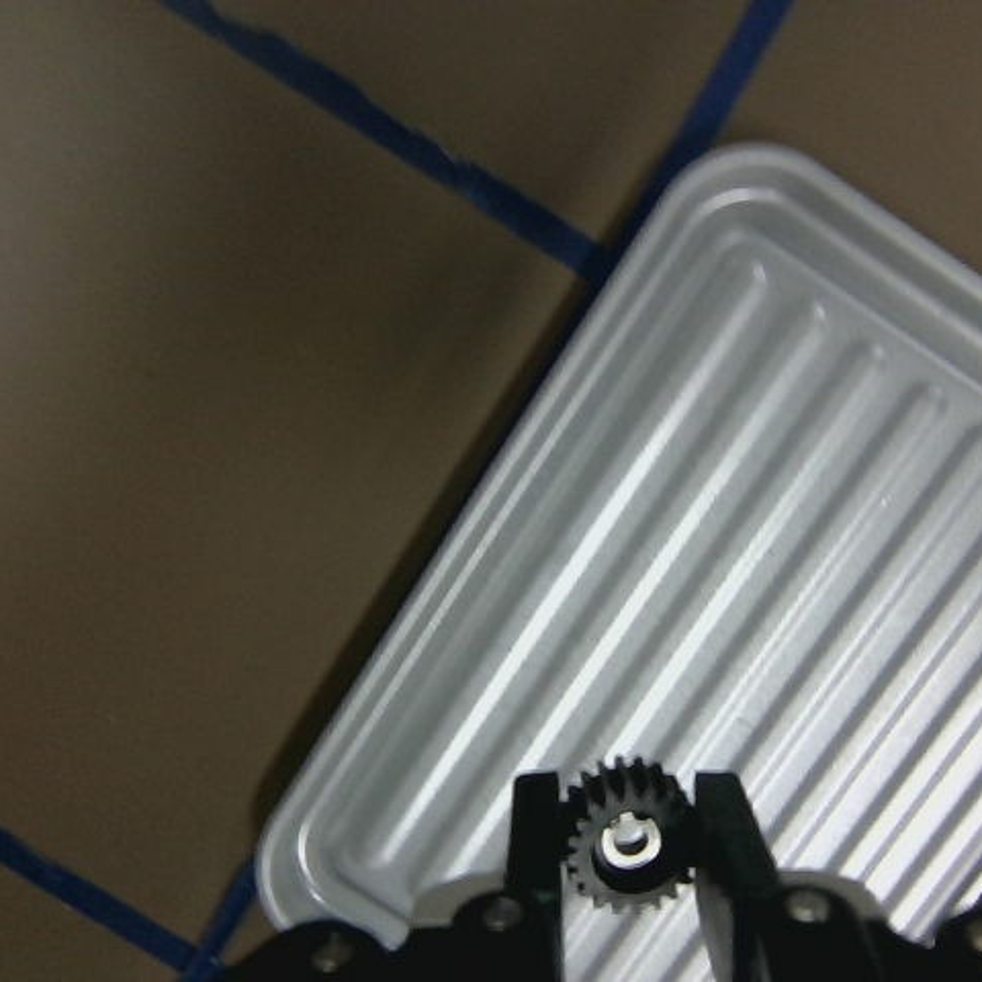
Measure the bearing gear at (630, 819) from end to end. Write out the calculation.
True size ≈ 2.0 cm
Edges: (630, 762), (630, 905)
Size in pixels = 905 - 762 = 143 px
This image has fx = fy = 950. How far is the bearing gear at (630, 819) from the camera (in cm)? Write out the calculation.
Distance from the camera = focal length · true size / size in pixels = 950 · 2.0 / 143 = 13.3 cm
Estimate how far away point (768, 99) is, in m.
0.259
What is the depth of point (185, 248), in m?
0.269
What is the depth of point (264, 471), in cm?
27.6
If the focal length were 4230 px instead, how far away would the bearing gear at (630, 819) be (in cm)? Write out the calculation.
Distance from the camera = focal length · true size / size in pixels = 4230 · 2.0 / 143 = 59.2 cm
